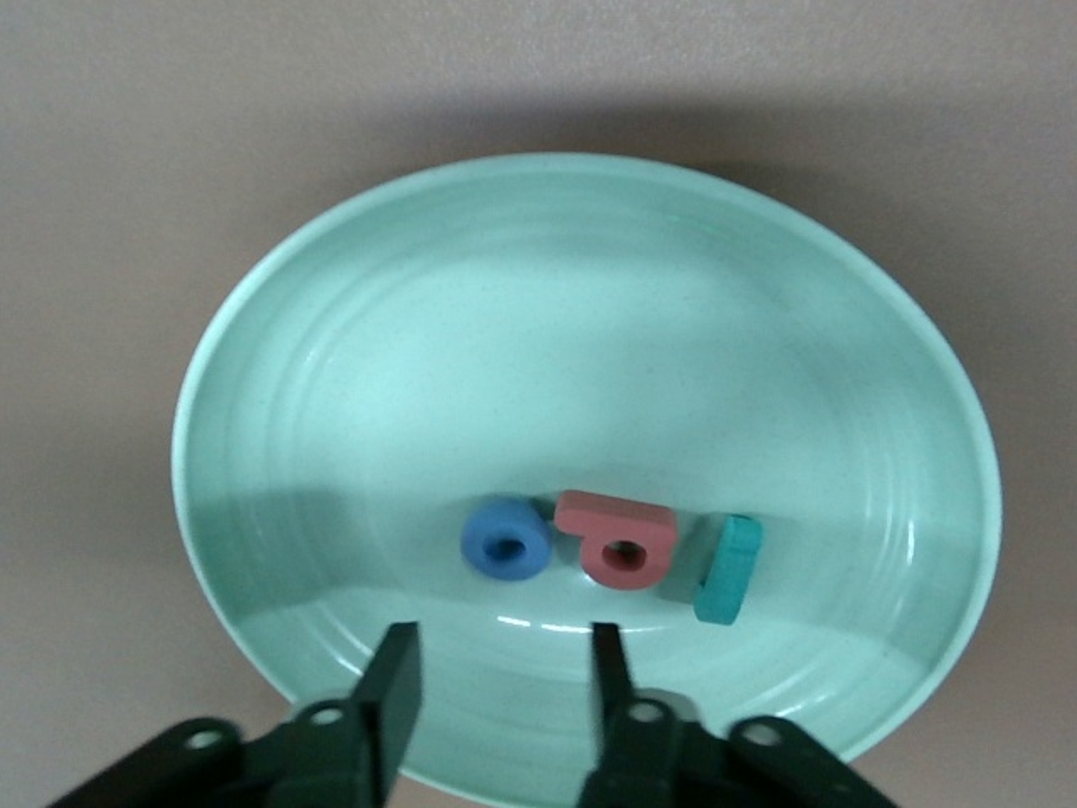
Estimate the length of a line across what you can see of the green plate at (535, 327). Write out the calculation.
True size ≈ 18.4 cm
Edges: (186, 540), (979, 404)
Size in the image = √((979 − 186)² + (540 − 404)²) = 805 px
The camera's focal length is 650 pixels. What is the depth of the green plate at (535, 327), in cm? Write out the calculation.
Depth = focal length × true size / size in the image = 650 × 18.4 / 805 = 14.9 cm
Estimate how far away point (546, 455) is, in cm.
16.8
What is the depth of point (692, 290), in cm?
14.1
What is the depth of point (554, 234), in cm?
13.6
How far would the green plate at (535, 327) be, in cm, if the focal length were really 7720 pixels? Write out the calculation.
Depth = focal length × true size / size in the image = 7720 × 18.4 / 805 = 176.5 cm
